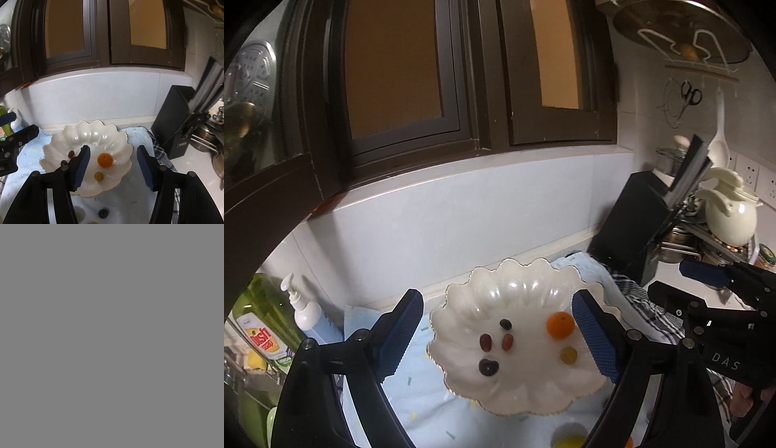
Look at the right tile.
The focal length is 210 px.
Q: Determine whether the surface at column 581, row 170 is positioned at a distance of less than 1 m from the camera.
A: Yes.
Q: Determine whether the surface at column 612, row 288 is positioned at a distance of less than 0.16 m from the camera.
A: No.
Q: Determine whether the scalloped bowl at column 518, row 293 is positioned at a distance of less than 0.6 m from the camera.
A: Yes.
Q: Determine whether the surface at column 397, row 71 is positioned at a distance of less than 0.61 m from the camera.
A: Yes.
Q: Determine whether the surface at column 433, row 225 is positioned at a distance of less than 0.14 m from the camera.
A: No.
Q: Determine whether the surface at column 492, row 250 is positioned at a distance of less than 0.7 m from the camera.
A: Yes.
